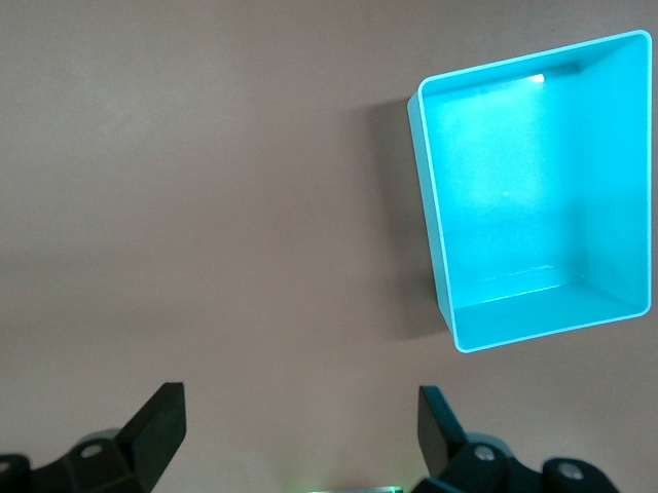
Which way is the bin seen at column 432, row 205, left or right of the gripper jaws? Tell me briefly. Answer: Confirmed: right.
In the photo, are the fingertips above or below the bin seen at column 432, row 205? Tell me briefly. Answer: In the photo, the fingertips are below the bin seen at column 432, row 205.
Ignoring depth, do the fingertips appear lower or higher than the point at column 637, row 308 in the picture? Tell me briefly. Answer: The fingertips are lower in the picture.
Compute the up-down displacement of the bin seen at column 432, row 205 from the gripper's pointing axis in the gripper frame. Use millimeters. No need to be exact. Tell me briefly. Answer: Looks like 74 mm up.
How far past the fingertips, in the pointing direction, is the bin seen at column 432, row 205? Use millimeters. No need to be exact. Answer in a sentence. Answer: That'd be 308 mm.
